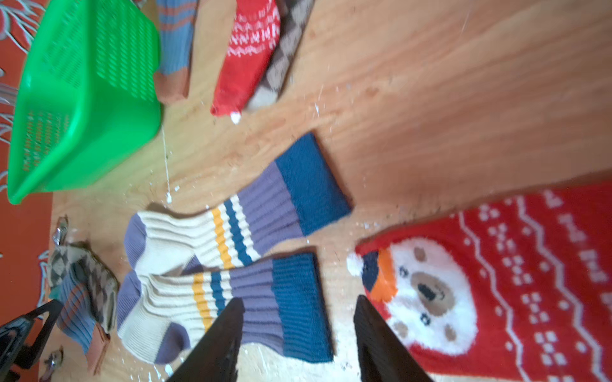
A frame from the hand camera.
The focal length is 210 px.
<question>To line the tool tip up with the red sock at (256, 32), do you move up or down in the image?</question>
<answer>Up.</answer>
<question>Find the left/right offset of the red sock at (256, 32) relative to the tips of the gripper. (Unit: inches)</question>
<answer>1.8 inches left.</answer>
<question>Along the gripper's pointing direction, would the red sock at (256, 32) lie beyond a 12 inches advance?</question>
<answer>No.</answer>
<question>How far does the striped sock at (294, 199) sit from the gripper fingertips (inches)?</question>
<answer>3.9 inches.</answer>
